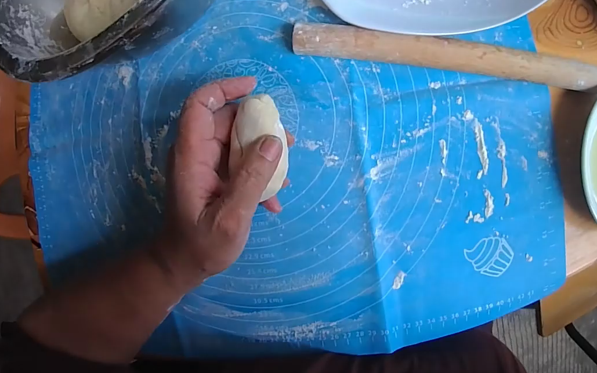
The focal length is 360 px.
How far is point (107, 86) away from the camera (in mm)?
285

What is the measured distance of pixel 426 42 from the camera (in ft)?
0.739

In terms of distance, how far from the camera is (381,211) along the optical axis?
0.854 ft

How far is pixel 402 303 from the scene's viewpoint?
0.859ft

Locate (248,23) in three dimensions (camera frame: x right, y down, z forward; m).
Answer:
(-0.043, -0.129, 0.264)

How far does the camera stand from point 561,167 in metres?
0.236

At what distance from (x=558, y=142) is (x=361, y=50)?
0.591ft

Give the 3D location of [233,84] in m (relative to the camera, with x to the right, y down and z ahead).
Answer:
(-0.043, -0.065, 0.224)

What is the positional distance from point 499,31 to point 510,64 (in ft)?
0.139

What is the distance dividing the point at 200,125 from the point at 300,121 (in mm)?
81

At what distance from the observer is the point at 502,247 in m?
0.248

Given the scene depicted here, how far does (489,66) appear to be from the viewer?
0.726ft

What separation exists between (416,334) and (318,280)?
0.092m

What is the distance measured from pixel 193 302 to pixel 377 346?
153 mm

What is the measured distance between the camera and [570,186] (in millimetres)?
237

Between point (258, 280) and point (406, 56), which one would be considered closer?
point (406, 56)

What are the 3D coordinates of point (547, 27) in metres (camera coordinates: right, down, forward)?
(0.214, -0.128, 0.228)

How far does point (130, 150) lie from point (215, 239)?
0.446 feet

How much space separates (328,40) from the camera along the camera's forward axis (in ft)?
0.773

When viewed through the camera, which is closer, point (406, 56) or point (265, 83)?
point (406, 56)
